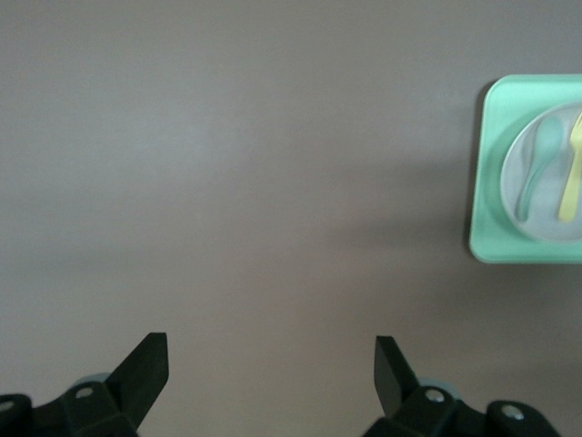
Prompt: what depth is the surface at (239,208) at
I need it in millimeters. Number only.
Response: 531

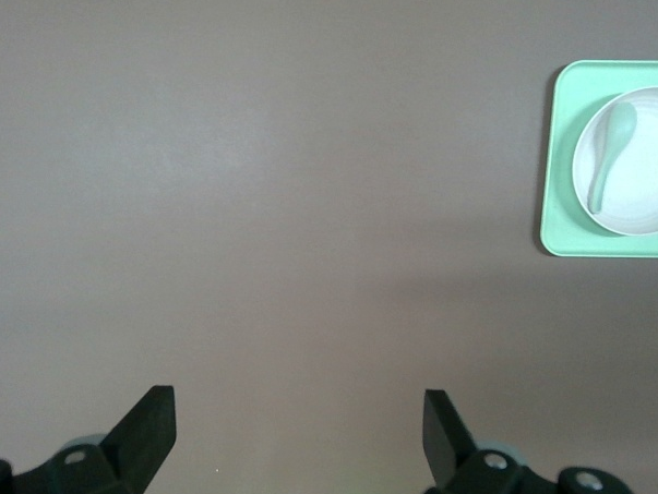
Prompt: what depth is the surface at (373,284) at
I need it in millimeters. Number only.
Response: 624

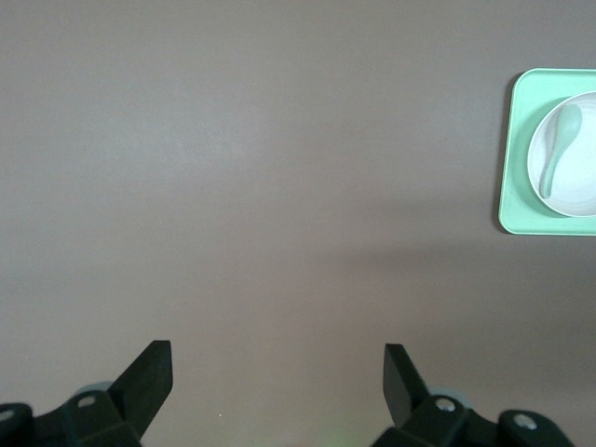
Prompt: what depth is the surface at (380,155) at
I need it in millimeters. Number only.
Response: 598

